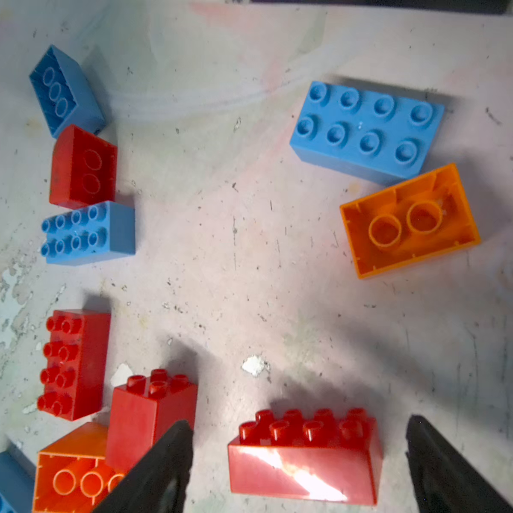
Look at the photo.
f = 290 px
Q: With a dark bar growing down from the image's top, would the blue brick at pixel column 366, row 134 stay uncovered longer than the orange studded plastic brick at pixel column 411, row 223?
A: No
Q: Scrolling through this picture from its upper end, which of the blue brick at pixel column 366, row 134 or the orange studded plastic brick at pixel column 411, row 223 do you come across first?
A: The blue brick
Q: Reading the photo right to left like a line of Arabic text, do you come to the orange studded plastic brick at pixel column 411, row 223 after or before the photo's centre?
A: Before
